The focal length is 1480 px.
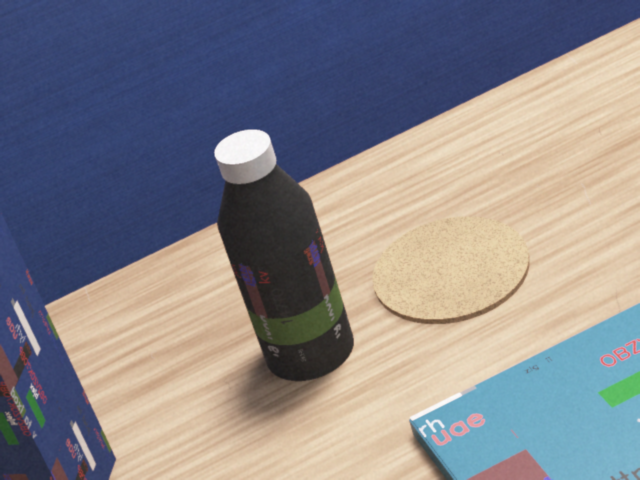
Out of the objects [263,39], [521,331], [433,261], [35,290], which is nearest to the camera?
[35,290]

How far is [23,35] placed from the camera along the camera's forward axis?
107.9 centimetres

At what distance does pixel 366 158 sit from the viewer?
3.284ft

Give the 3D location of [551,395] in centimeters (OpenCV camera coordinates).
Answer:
(12.0, 8.1, 76.7)

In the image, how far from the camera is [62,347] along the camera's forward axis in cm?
77.4

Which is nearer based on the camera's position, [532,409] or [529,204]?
[532,409]

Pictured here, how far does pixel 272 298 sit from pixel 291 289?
0.012 m

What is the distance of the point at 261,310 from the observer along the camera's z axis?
0.814 metres

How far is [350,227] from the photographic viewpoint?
94.4cm

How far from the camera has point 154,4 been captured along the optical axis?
1.112m

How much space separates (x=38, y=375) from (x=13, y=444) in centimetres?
3.6

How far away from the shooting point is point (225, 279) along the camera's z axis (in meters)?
0.933

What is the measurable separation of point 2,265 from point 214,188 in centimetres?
50.1

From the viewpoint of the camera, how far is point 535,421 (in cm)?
75.6

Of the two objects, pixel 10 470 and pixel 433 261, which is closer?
pixel 10 470

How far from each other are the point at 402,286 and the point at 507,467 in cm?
17.3

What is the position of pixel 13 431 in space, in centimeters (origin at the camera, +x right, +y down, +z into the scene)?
(-15.2, 9.5, 73.4)

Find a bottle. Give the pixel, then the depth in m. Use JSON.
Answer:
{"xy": [280, 262], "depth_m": 0.789}
